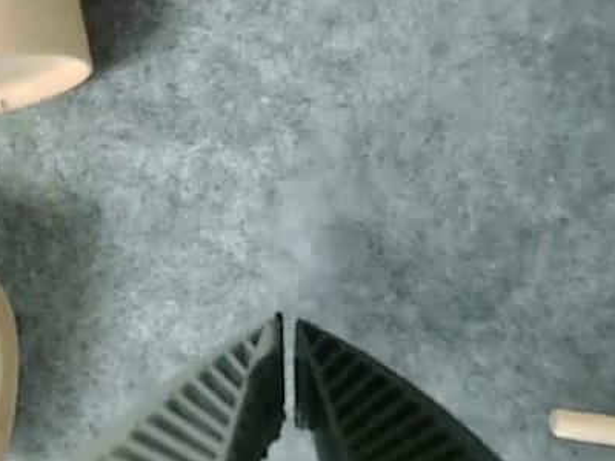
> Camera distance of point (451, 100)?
14.2 centimeters.
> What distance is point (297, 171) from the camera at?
14.6 centimeters.
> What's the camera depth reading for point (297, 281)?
14.9 centimeters.
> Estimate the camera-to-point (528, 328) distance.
14.5 centimeters.
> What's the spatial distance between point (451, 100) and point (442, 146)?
1.0 centimeters.
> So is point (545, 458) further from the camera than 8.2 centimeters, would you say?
Yes.
